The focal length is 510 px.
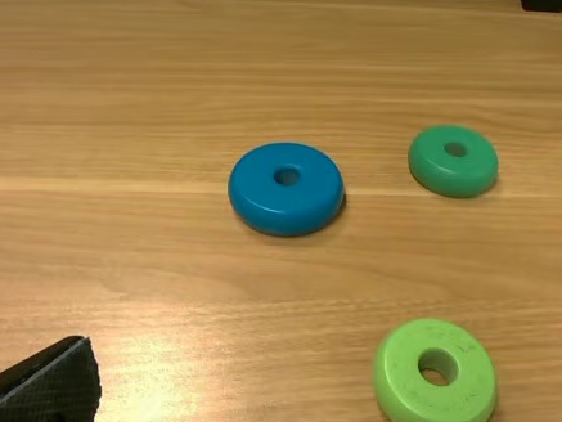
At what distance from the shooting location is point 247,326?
244mm

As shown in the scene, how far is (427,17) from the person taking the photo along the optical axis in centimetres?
50.1

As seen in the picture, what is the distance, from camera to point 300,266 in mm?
270

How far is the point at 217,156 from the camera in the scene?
334mm

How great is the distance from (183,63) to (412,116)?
0.629 ft

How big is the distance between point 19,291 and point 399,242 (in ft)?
0.644

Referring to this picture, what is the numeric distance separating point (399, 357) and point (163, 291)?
12.0cm

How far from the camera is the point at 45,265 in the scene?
26.9 centimetres

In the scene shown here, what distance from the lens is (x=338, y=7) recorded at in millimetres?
511

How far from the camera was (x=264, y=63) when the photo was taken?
42.2 cm

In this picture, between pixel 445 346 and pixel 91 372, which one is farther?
pixel 445 346

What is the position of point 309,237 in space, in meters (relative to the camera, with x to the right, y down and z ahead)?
(0.016, 0.015, 0.285)

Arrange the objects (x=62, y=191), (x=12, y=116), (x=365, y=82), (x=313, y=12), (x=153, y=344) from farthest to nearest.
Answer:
(x=313, y=12) > (x=365, y=82) > (x=12, y=116) > (x=62, y=191) > (x=153, y=344)

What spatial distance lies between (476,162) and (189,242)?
0.180m

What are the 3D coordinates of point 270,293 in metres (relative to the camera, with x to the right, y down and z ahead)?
(-0.005, 0.042, 0.258)

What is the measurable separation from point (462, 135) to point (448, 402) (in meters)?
0.187

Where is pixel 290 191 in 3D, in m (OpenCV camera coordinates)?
(0.005, -0.011, 0.283)

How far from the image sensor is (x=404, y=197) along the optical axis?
309mm

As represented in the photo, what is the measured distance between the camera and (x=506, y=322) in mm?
245

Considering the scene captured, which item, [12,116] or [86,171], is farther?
[12,116]

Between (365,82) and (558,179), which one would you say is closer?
(558,179)

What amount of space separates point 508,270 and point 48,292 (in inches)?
9.41

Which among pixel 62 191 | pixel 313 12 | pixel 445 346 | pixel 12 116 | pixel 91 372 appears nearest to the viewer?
pixel 91 372
